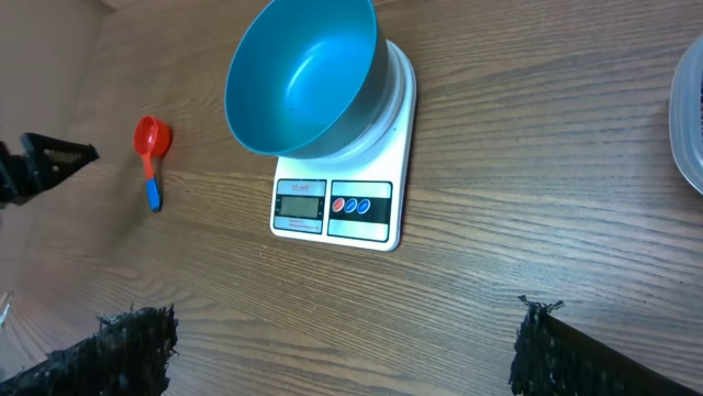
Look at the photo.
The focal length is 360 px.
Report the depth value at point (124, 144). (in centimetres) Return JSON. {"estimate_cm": 65.1}
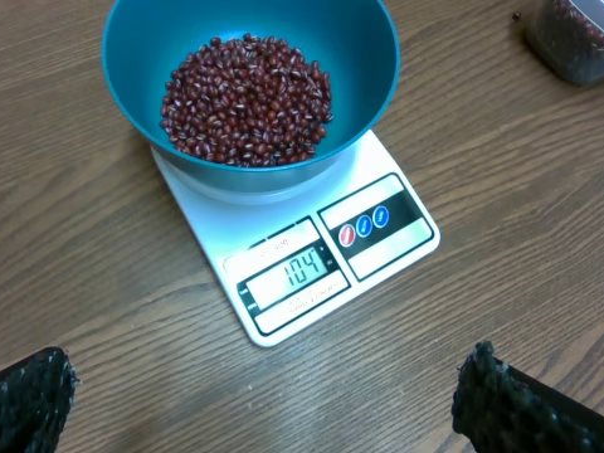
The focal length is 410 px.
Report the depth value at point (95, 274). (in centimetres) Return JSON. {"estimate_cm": 26.8}
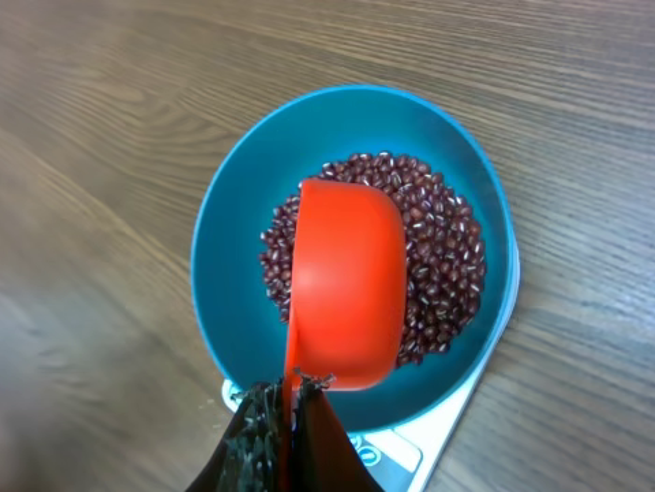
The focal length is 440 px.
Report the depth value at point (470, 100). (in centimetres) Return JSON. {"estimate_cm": 29.5}
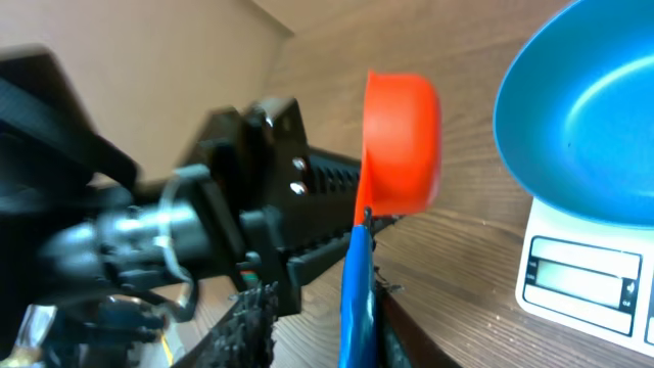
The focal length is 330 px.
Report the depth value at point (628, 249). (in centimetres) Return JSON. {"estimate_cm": 22.8}
